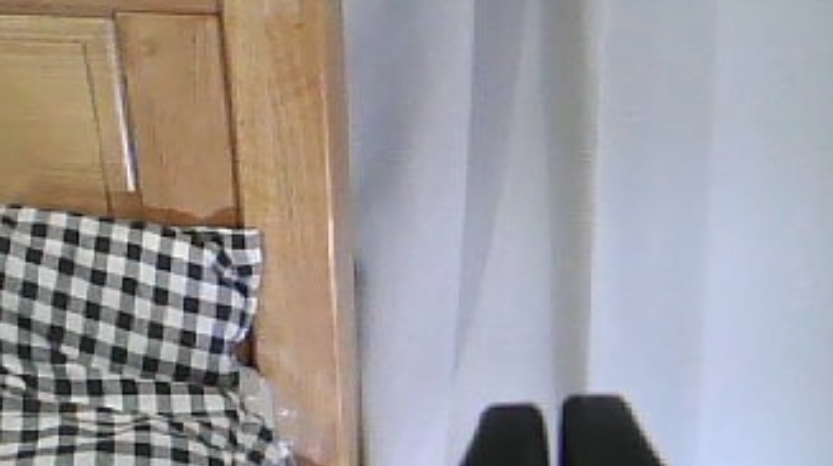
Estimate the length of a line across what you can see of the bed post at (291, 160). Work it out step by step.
Physical size: about 6.9 cm
Edge pixels: (234, 164), (344, 158)
Size in pixels = sqrt((344 - 234)^2 + (164 - 158)^2) = 110 px
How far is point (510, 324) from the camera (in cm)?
95.3
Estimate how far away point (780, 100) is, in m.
0.88
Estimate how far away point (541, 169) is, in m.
0.90
